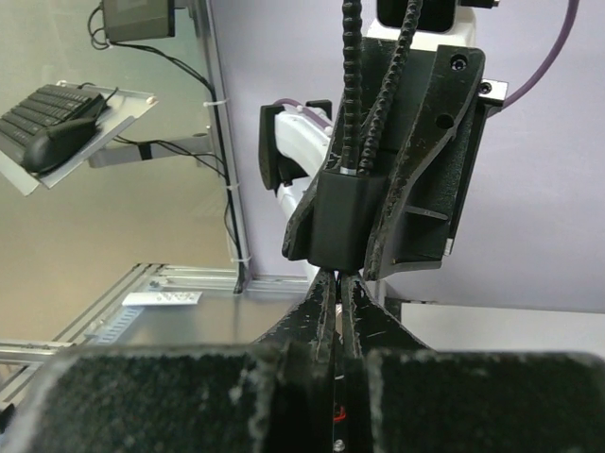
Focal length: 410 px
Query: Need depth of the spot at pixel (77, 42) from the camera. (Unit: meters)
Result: 0.899 meters.
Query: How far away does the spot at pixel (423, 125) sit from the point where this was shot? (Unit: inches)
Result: 6.3 inches.
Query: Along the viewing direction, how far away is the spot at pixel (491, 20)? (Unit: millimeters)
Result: 595 millimeters.
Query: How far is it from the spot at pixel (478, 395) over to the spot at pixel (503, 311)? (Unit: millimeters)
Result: 778 millimeters.
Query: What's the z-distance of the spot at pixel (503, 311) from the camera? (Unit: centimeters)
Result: 71.0 centimeters.
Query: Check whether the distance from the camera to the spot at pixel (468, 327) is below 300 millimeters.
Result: No.
